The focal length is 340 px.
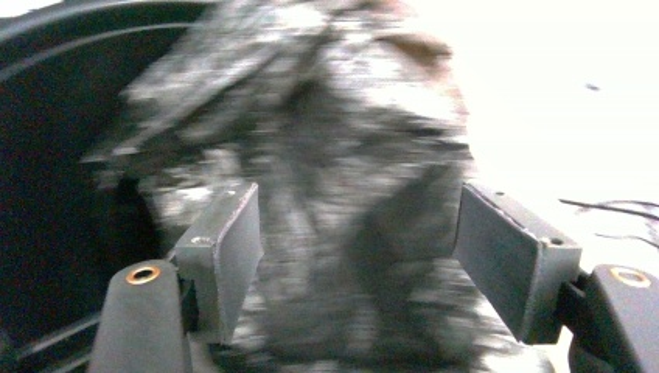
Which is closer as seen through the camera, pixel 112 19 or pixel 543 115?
pixel 112 19

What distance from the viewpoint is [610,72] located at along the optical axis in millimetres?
1313

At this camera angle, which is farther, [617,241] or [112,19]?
[617,241]

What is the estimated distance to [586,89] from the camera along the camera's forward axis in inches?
50.76

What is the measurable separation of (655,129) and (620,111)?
13.1 cm

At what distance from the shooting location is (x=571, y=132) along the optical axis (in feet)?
3.984

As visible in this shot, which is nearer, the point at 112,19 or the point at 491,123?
the point at 112,19

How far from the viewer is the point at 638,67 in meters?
1.342

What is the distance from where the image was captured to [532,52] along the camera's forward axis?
1336 mm

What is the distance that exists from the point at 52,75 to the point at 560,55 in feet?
5.424

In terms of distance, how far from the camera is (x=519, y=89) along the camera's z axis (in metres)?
1.266

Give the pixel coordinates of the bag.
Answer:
(327, 233)

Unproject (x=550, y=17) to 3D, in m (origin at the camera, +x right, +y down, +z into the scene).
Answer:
(0.931, -0.705, 1.406)

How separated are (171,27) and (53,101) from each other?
69mm

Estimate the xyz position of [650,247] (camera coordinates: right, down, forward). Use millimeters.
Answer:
(1031, 199, 1078)

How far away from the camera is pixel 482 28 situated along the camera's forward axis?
1356mm

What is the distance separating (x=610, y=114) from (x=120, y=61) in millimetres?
1603

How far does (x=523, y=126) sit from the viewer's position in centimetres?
120.9
